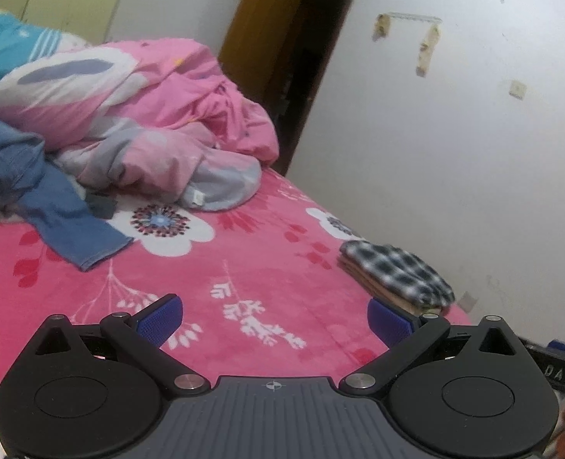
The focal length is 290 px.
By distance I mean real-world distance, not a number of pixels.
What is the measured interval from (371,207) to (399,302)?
3.833ft

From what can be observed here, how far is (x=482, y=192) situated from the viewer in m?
1.126

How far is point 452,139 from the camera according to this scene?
1.236 m

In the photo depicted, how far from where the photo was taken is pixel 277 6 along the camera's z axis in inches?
76.39

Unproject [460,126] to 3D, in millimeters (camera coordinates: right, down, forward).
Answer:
(887, -512, 1195)

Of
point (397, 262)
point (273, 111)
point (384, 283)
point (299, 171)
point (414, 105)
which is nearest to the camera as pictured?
point (384, 283)

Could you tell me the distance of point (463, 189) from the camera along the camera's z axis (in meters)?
1.209

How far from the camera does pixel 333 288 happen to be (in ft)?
1.901

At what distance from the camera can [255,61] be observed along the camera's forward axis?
2157 mm

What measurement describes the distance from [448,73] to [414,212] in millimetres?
791

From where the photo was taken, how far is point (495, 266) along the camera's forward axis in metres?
1.075

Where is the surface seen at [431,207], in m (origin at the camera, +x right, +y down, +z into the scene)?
(0.756, -0.113, 1.348)

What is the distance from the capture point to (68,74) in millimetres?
447

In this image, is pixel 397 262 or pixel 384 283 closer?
pixel 384 283

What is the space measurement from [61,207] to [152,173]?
0.668 ft

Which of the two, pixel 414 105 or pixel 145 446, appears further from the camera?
pixel 414 105

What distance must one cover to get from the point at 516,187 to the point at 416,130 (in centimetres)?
62.5
